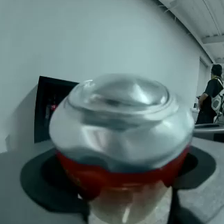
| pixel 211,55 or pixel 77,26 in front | pixel 77,26 |
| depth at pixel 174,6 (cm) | 115 |
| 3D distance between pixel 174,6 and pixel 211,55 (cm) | 301 |
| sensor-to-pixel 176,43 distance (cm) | 170 |
